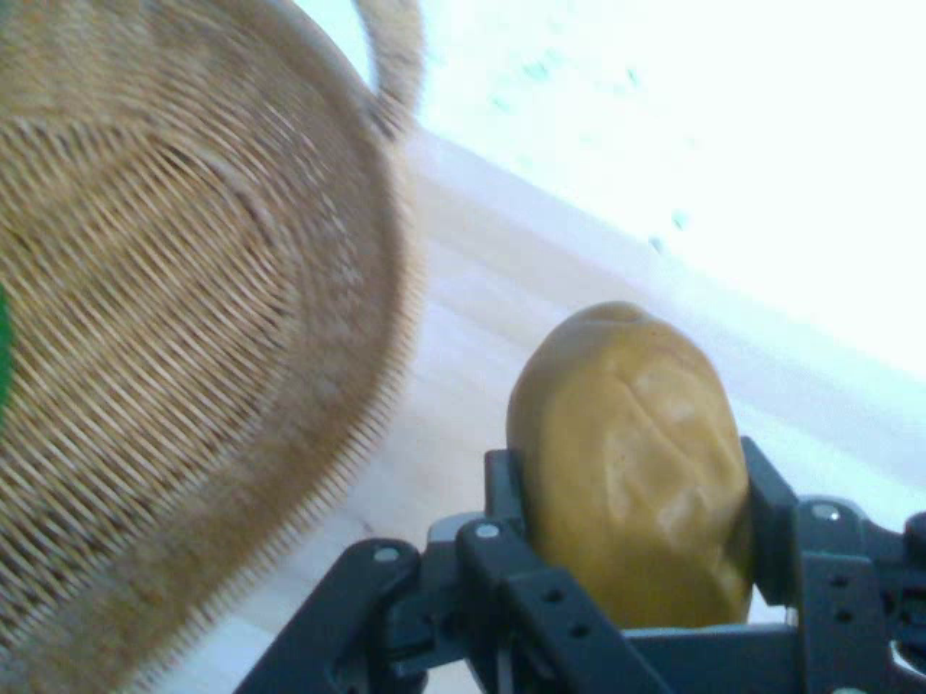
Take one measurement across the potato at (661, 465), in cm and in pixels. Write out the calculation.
Real size ≈ 3.9 cm
Opposite edges: (525, 500), (739, 445)
Apparent size = √((739 − 525)² + (500 − 445)²) = 221 px
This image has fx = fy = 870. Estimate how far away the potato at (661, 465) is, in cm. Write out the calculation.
Depth = focal length × real size / apparent size = 870 × 3.9 / 221 = 15.4 cm
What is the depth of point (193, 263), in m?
0.345
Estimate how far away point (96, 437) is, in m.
0.326
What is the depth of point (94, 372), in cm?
33.0
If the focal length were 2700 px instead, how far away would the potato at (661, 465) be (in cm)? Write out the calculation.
Depth = focal length × real size / apparent size = 2700 × 3.9 / 221 = 47.6 cm
